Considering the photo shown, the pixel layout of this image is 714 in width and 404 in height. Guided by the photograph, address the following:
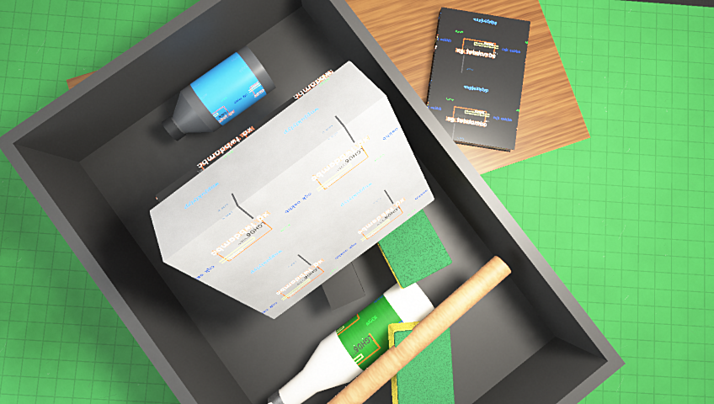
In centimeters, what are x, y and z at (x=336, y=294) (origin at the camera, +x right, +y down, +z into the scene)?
(-2.5, 11.1, 52.3)

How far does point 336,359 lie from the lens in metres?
0.515

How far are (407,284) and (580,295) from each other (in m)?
0.261

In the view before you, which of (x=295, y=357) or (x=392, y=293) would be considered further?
(x=295, y=357)

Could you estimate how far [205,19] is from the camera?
1.639ft

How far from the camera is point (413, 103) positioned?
48.4 cm

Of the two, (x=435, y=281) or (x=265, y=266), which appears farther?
(x=435, y=281)

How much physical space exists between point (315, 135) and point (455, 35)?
354 mm

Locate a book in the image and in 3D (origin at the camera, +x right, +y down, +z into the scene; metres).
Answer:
(478, 77), at (0.167, -0.170, 0.594)

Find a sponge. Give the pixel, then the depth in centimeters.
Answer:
(413, 250), 51.7 centimeters

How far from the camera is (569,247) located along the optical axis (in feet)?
1.958

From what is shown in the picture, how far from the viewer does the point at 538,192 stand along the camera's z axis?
60.2 cm

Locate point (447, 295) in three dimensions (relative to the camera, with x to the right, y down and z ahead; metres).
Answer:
(0.122, 0.125, 0.584)

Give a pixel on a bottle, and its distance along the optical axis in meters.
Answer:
(220, 95), 0.535 meters

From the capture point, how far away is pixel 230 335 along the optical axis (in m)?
0.572

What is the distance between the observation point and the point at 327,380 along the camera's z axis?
51.9cm

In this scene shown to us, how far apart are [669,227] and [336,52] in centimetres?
52.4

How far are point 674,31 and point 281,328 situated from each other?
69.7 centimetres

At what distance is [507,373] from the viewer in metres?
0.578

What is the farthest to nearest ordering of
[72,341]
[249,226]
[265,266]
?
[72,341] → [265,266] → [249,226]
